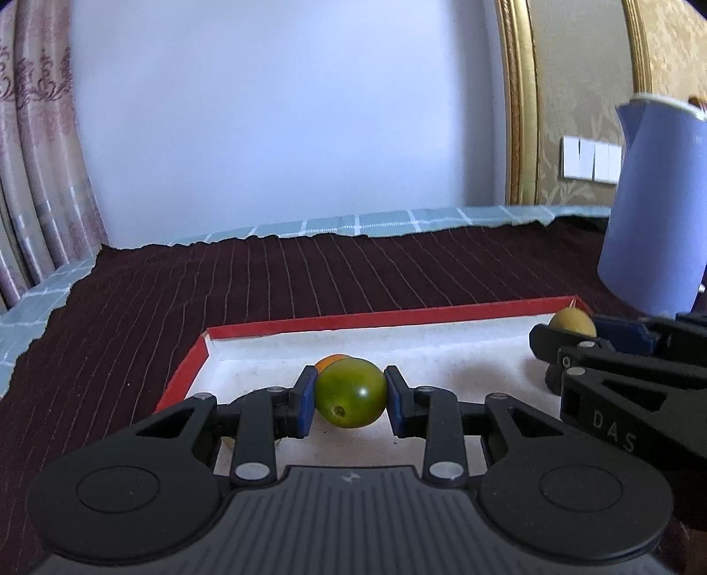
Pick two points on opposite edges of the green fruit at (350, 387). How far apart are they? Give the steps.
Real size ≈ 3.0 cm
Edge pixels: (350, 356), (350, 428)
Apparent size = 428 - 356 = 72 px
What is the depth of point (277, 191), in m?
0.791
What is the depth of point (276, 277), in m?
0.382
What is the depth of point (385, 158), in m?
0.722
